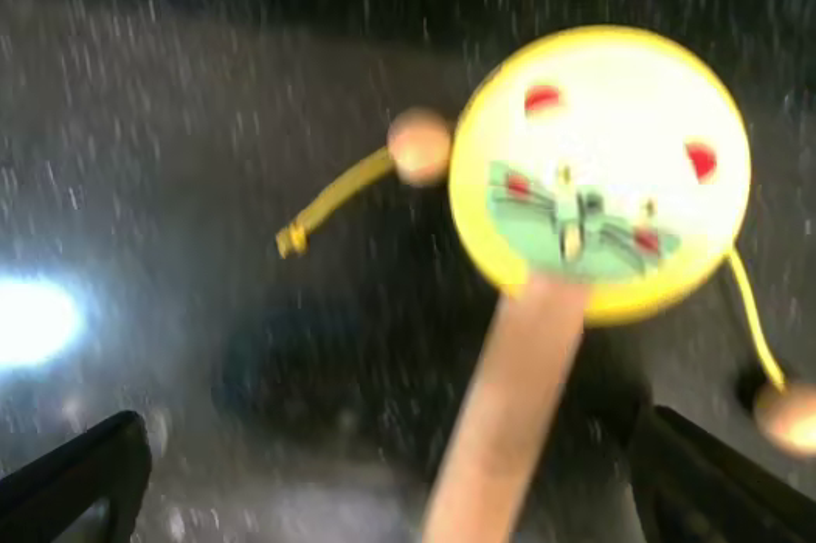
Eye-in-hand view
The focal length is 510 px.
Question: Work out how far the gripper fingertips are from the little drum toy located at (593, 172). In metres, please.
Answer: ~0.065 m

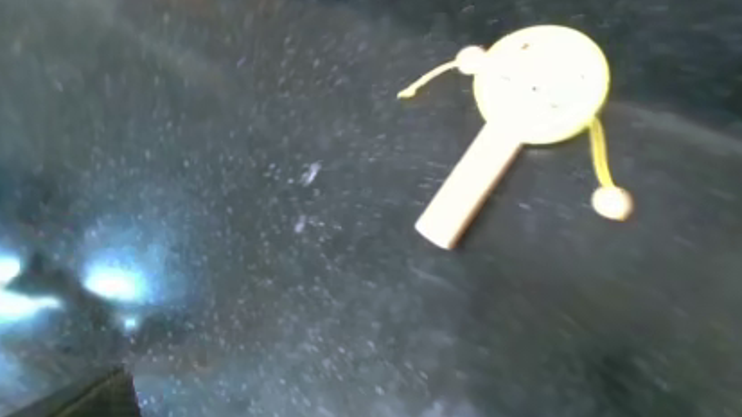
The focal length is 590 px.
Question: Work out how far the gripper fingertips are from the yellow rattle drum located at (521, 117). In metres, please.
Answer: ~0.155 m

